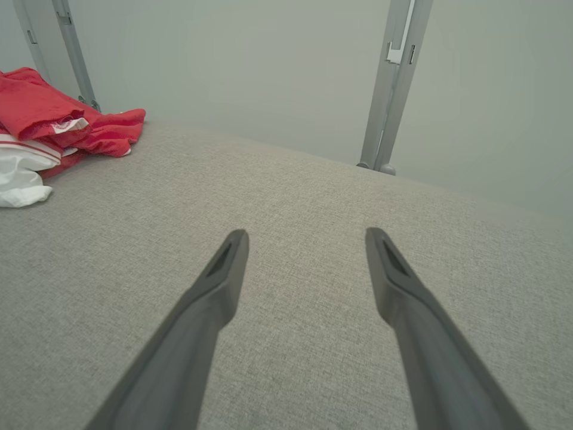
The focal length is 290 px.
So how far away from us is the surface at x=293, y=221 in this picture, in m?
0.291 m or so.

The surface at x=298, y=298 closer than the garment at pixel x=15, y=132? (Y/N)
Y

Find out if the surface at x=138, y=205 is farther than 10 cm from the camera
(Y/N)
Y

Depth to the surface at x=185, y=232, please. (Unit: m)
Its depth is about 0.274 m.

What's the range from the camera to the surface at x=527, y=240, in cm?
Depth: 29.2 cm.

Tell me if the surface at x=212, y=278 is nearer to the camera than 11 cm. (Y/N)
Y

